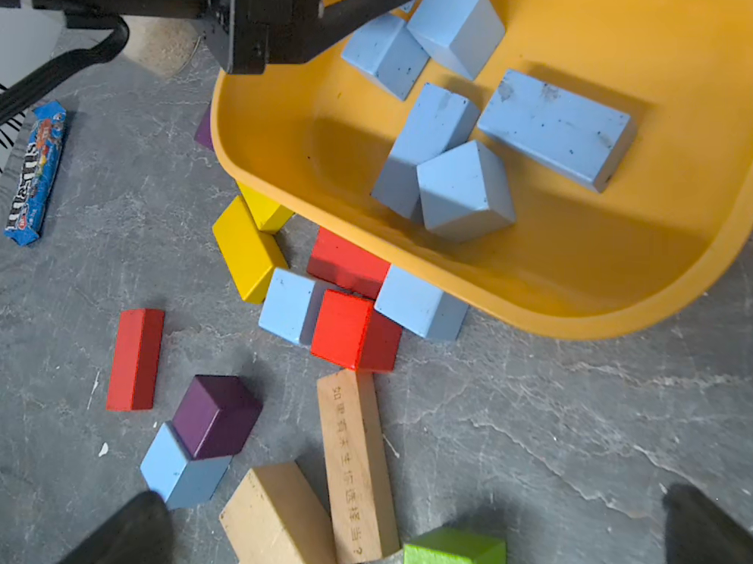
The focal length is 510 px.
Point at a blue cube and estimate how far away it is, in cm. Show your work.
Pixel: (458, 30)
Edge pixels: (421, 2), (495, 48)
Size in pixels = sqrt((495 - 421)^2 + (48 - 2)^2) = 87 px
True size: about 4.1 cm
Depth = focal length * true size / size in pixels = 510 * 4.1 / 87 = 24.0 cm
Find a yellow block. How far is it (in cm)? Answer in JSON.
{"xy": [251, 252], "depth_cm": 29.8}
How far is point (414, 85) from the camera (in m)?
0.276
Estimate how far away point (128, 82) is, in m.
0.458
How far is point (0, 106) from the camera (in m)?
0.172
